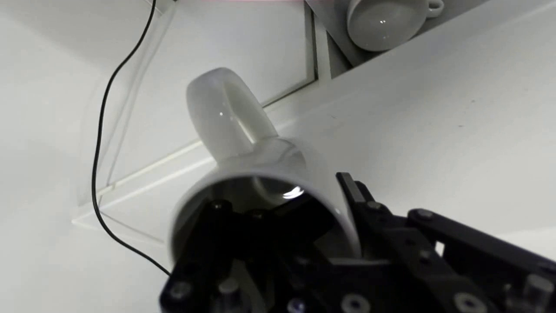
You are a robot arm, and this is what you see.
how far away is the surface at (114, 86) from the camera in this shot
Use centimeters. Round it. Approximately 80 centimetres
Depth check: is the surface at (142, 121) in front of the surface at (249, 14) from the camera's point of view? No
How much further from the camera does the surface at (41, 263) appear to be than the surface at (473, 67)? Use centimeters. Round it. Approximately 32 centimetres
Is the surface at (126, 83) at less than 200 centimetres from the camera? Yes
Give me the range from the camera to the surface at (425, 157). Use centimeters. Round it. Approximately 39 centimetres
How far apart are the surface at (142, 121) and the surface at (473, 67) in real space, point to point? Use centimeters. Round it. Approximately 63 centimetres
